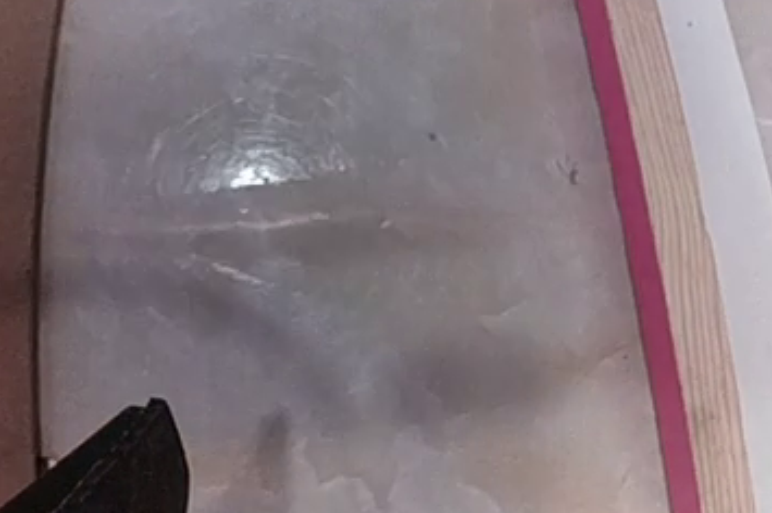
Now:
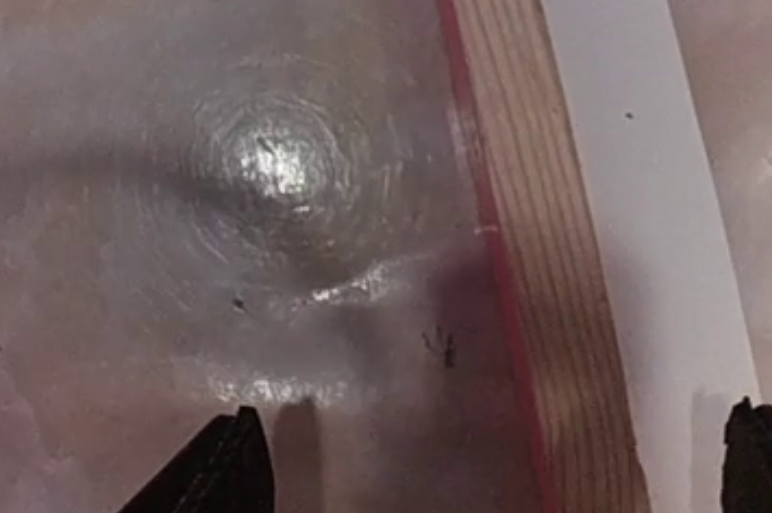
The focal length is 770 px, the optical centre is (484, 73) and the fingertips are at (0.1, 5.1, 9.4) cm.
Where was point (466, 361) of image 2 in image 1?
[584, 180]
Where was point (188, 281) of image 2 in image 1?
[394, 120]
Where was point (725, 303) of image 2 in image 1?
[754, 151]
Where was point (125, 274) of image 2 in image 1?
[346, 116]
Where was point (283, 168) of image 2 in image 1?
[463, 48]
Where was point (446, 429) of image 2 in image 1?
[571, 228]
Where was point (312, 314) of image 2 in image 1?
[480, 144]
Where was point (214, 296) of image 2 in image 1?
[414, 131]
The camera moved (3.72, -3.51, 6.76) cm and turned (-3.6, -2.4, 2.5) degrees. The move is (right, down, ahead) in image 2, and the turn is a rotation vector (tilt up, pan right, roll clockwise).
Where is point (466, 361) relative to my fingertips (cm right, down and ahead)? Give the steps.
Match in image 1: (584, 180)
Lens distortion: small
Corrected for the turn = (584, 180) rotated by (3.6, 2.4, -2.5) degrees = (620, 126)
Shift in y = 126 - 361 = -235 px
Pixels from centre = 126 - 73 = 53 px
Depth = (focal length * move down - pixels from centre * move ahead) / shift = (770 * (-3.51) - 53 * 6.76) / (-235) = (-2702.7 - 358.28) / (-235) = -3060.98 / (-235) = 13.0 cm
Right of the camera ≈ -0.3 cm
Down from the camera ≈ 5.1 cm
From the fingertips = (right, down, depth) - fingertips = (-0.3, 5.1, 13.0) - (0.1, 5.1, 9.4) = (-0.4, 0.0, 3.6) cm
Between the fingers? no
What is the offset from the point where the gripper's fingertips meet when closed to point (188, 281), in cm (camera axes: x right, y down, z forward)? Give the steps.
Match in image 1: (394, 120)
Lens distortion: too large to triangulate
Depth ≈ 12.3 cm
Right of the camera ≈ -5.1 cm
Down from the camera ≈ 3.6 cm
From the fingertips = (right, down, depth) - fingertips = (-5.1, 3.6, 12.3) - (0.1, 5.1, 9.4) = (-5.2, -1.5, 2.9) cm
Between the fingers? no
